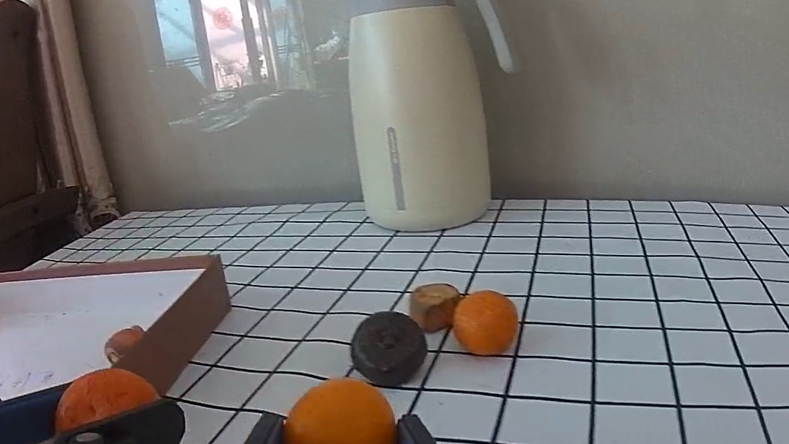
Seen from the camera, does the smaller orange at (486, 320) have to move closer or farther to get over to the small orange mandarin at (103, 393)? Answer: Closer.
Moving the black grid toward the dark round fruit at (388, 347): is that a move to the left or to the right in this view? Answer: Left.
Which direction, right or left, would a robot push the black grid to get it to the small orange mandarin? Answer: Left.
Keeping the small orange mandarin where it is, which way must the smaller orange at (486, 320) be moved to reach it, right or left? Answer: Left.
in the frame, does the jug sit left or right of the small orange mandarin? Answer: Right.
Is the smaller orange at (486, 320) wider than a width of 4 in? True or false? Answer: False.
